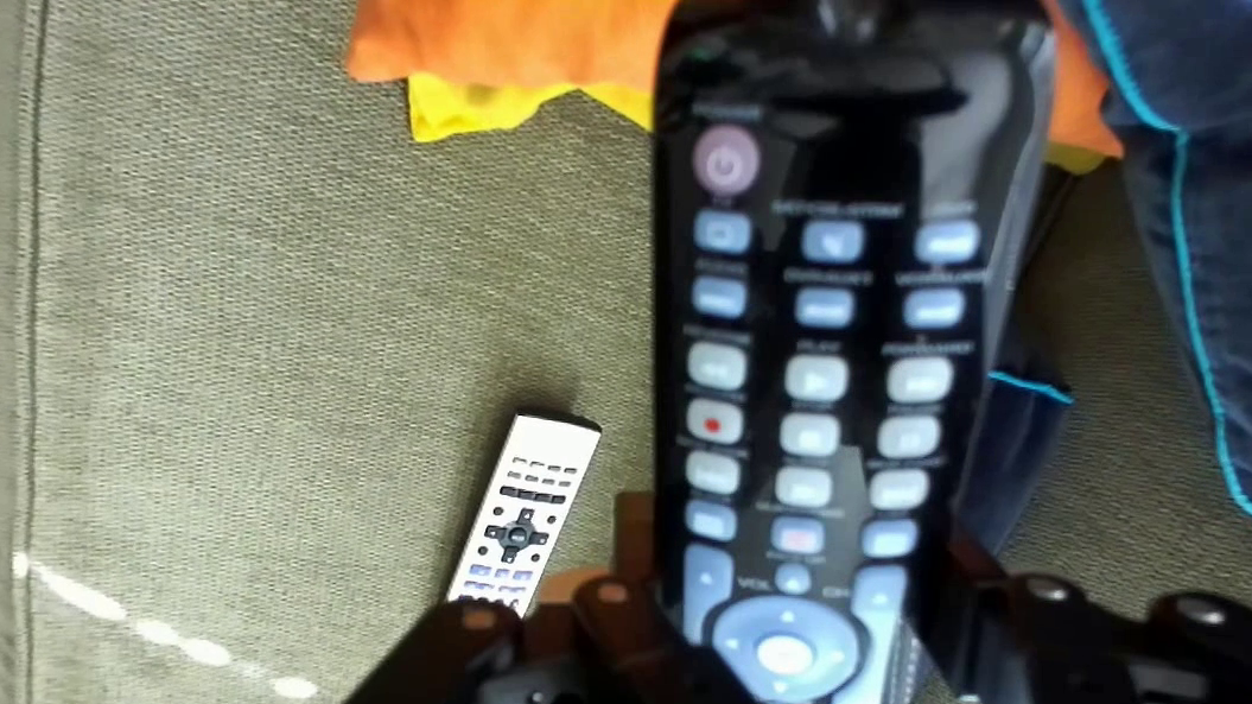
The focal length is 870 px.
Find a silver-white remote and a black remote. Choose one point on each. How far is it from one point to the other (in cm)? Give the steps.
Silver-white remote: pixel (526, 511), depth ≈ 49.7 cm
Black remote: pixel (824, 308), depth ≈ 11.9 cm
Difference across the image ≈ 10.3 cm
Depth difference = 49.7 − 11.9 = 37.8 cm
Total distance = √(difference across the image² + depth difference²) = √(10.3² + 37.8²) = 39.2 cm
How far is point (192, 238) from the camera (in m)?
0.401
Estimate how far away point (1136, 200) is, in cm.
29.0
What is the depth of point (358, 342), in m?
0.442
